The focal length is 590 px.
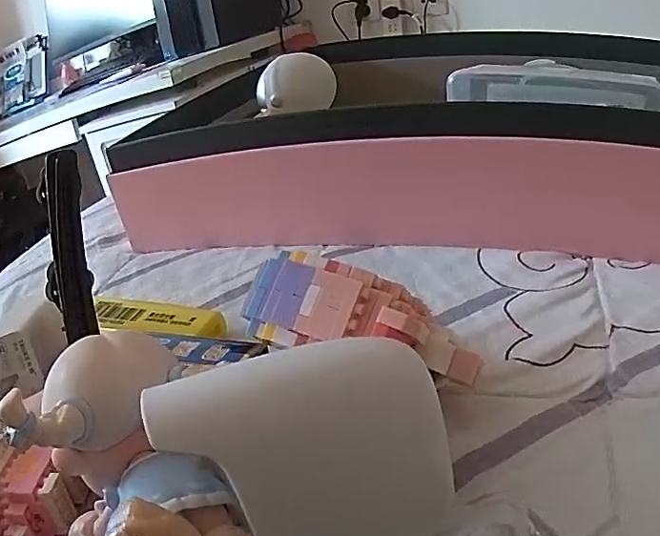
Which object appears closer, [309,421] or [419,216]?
[309,421]

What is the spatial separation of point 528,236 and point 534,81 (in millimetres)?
69

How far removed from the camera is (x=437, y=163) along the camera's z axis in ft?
0.721

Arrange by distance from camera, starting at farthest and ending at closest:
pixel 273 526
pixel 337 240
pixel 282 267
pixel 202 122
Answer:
pixel 202 122 → pixel 337 240 → pixel 282 267 → pixel 273 526

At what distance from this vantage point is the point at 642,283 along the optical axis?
185mm

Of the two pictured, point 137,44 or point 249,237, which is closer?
point 249,237

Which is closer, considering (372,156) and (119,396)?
(119,396)

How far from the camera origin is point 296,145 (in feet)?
0.792

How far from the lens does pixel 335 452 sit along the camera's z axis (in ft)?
0.325

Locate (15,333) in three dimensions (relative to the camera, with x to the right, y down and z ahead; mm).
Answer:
(-98, 13, 163)

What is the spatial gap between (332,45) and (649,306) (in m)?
0.354

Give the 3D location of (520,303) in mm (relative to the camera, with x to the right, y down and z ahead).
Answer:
(62, 11, 187)

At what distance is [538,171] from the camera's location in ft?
0.669

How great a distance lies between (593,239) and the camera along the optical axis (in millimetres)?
205

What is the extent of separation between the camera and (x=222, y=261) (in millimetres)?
264

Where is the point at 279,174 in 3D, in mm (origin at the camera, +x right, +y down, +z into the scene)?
(-22, -41, 251)

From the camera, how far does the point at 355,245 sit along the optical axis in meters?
0.251

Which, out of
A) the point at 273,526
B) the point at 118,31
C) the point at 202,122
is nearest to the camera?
the point at 273,526

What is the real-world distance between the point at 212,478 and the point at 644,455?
10.0cm

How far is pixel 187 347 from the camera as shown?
17.7 centimetres

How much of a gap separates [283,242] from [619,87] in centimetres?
15.7

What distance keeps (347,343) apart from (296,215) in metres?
0.150
